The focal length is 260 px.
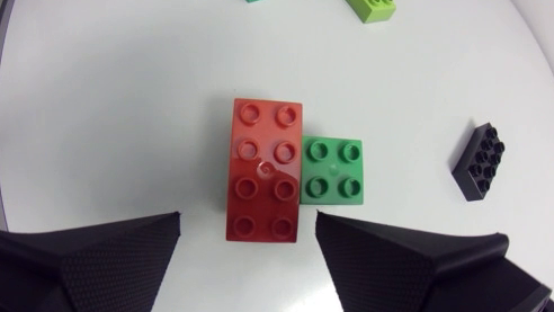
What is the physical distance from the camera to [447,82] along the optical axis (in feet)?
0.620

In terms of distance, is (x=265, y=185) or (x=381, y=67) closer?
(x=265, y=185)

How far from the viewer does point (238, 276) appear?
0.136 meters

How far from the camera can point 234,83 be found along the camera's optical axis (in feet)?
0.523

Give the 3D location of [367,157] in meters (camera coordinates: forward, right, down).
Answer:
(0.162, 0.060, 0.001)

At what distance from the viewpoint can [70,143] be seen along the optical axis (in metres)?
0.135

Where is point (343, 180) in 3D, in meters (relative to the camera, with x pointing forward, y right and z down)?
(0.116, 0.031, 0.011)

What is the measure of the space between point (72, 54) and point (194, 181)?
154 mm

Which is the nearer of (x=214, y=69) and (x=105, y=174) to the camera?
(x=105, y=174)

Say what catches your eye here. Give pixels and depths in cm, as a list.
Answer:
- green brick (334,170): 11.7 cm

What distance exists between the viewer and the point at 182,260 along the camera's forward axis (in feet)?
0.437

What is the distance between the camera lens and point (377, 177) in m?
0.160

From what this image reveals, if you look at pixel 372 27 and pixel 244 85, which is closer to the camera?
pixel 244 85

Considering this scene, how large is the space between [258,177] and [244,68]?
8.7cm

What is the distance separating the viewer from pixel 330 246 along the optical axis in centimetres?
9.7

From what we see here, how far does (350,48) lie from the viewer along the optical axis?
178 millimetres

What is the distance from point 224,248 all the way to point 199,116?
0.265ft

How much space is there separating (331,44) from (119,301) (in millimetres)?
195
